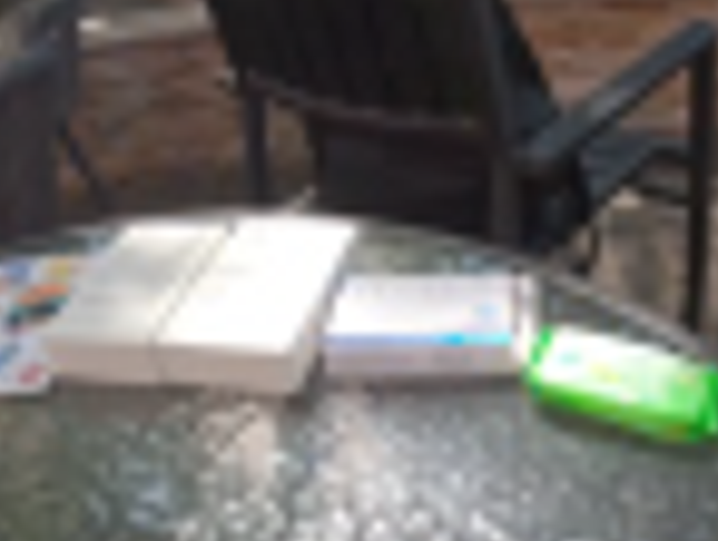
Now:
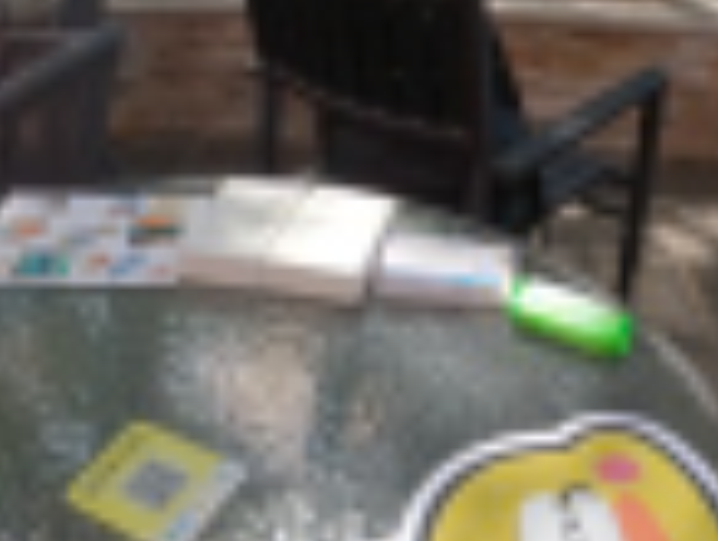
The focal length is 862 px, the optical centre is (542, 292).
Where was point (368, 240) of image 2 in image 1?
[313, 293]
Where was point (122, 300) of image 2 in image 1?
out of view
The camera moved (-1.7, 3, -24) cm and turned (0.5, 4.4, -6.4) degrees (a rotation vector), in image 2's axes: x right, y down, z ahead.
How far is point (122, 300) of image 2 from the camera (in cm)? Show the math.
Match in image 1: out of view, so can't triangulate
Depth ≈ 60.6 cm
